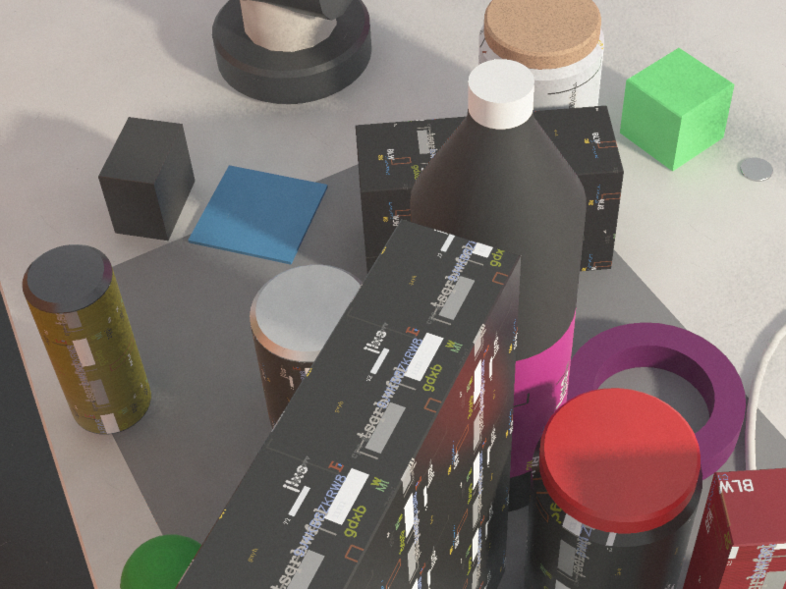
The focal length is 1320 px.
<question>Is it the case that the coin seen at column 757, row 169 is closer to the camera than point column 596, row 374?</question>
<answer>nope</answer>
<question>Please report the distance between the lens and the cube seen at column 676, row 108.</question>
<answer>That's 956 millimeters.</answer>
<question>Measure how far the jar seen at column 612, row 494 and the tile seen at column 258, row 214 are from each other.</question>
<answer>~418 millimeters</answer>
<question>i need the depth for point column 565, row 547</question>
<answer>The depth is 677 millimeters.</answer>
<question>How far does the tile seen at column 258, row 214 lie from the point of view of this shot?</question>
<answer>Looks like 978 millimeters.</answer>
